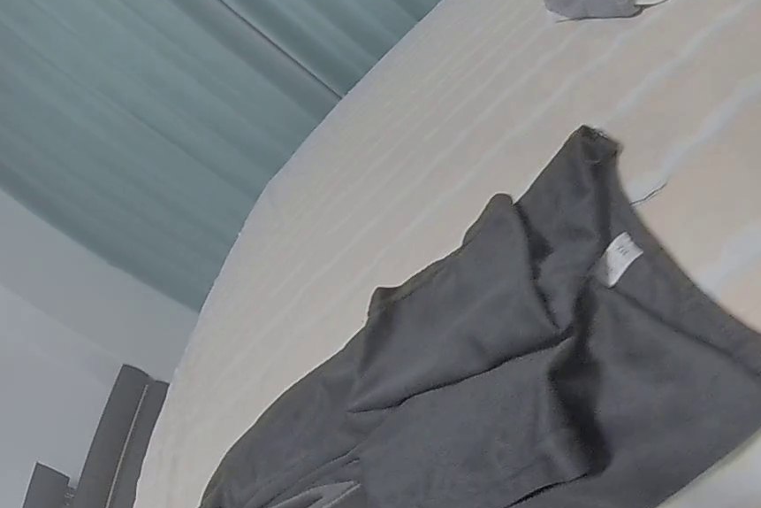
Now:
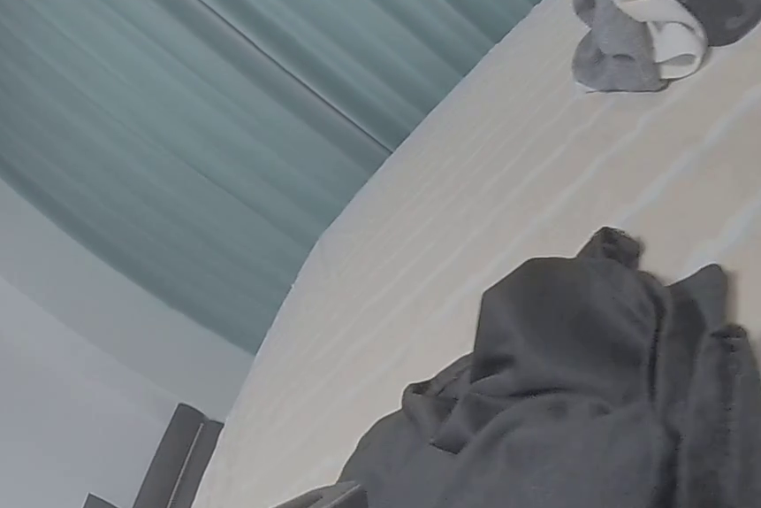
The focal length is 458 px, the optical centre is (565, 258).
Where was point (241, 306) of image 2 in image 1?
[186, 261]
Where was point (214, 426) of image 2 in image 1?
[160, 385]
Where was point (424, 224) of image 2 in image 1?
[386, 155]
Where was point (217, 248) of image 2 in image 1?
[162, 200]
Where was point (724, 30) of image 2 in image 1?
out of view
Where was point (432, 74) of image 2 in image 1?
[387, 20]
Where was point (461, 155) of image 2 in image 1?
[423, 89]
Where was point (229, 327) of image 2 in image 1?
[173, 283]
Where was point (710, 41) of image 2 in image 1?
out of view
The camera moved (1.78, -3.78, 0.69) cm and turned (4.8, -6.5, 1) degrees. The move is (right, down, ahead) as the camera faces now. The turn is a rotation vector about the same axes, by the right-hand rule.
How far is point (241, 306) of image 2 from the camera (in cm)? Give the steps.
In image 1: (186, 261)
Lens distortion: too large to triangulate
Depth ≈ 209.4 cm
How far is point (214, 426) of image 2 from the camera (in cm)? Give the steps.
In image 1: (160, 385)
Lens distortion: too large to triangulate
Depth ≈ 191.0 cm
